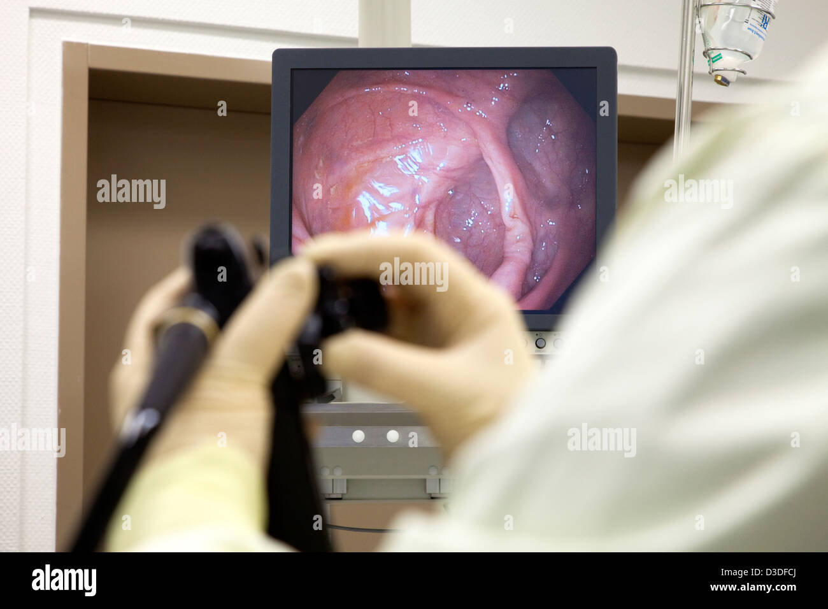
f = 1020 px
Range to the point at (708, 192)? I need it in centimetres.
56.4
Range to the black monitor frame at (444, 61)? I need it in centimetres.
120.5
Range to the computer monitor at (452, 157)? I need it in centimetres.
120.2
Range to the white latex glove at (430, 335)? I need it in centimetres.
67.6
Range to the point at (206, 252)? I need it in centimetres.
63.6
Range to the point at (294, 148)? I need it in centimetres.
118.0
